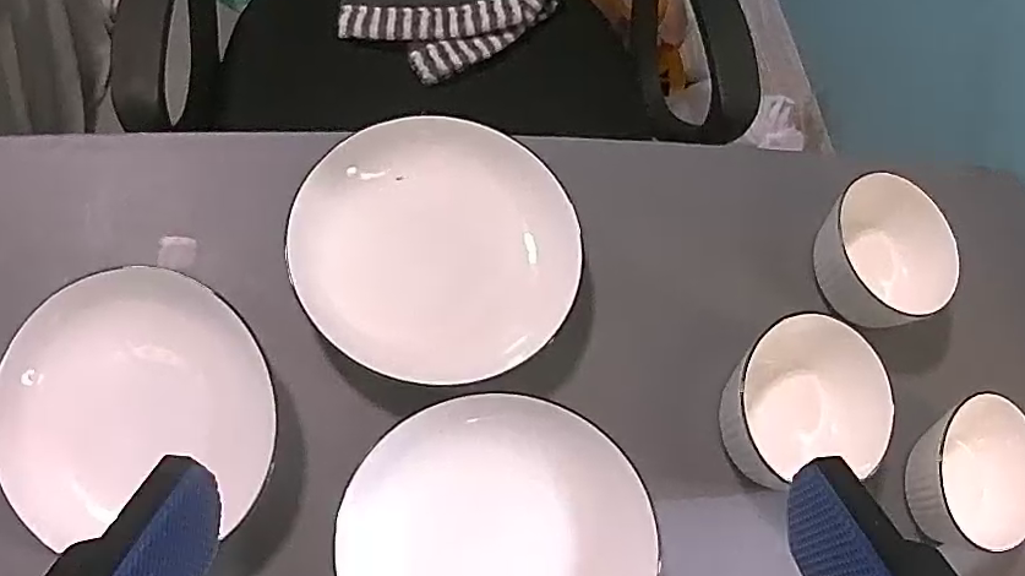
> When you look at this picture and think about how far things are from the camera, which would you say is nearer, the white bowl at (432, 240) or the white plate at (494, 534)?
The white plate.
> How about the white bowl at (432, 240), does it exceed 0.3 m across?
No.
